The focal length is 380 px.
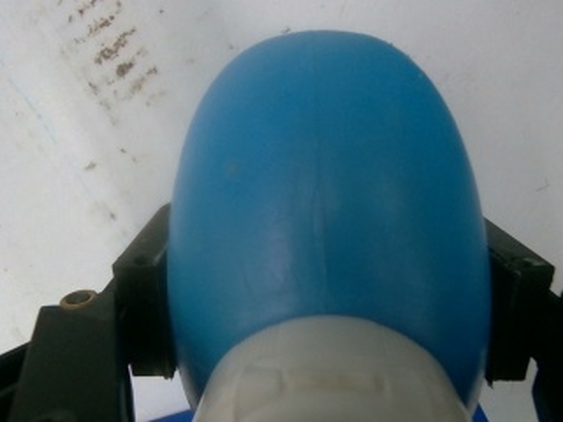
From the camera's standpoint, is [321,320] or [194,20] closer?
[321,320]

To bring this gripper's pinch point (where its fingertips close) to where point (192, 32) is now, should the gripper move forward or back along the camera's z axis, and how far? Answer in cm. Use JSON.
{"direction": "forward", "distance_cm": 8.2}

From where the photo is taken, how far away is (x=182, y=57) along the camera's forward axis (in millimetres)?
200

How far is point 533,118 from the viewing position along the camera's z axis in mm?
197

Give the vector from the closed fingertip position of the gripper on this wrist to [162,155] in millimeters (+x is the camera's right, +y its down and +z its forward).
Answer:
(-76, -39, 104)

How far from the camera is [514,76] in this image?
192 millimetres

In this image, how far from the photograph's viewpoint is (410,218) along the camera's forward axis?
0.07m

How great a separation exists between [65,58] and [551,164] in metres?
0.27

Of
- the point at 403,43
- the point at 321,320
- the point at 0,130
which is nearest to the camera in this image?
the point at 321,320

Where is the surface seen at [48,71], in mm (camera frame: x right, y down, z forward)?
(-128, -77, 207)

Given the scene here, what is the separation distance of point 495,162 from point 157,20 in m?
0.19

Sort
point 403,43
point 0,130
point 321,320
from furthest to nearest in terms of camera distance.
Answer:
point 0,130
point 403,43
point 321,320

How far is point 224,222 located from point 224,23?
160 mm

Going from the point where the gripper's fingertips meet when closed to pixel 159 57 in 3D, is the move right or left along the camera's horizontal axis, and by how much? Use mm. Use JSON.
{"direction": "left", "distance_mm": 73}

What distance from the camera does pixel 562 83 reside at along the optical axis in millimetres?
191

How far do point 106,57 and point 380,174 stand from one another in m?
0.19

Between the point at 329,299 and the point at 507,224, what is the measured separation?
19.5cm

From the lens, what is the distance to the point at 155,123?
8.35 inches

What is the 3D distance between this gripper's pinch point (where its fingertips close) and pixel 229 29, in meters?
0.13

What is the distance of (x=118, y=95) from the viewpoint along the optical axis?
20.9cm

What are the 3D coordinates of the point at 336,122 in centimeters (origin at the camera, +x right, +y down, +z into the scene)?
(1.0, -1.6, 6.9)

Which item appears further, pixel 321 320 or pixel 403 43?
pixel 403 43

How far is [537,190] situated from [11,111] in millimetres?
299

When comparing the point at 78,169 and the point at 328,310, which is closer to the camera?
the point at 328,310

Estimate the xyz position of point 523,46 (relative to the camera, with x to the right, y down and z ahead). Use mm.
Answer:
(118, -81, 187)

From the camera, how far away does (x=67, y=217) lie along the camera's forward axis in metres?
0.23

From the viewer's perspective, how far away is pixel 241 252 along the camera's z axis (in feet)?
0.22
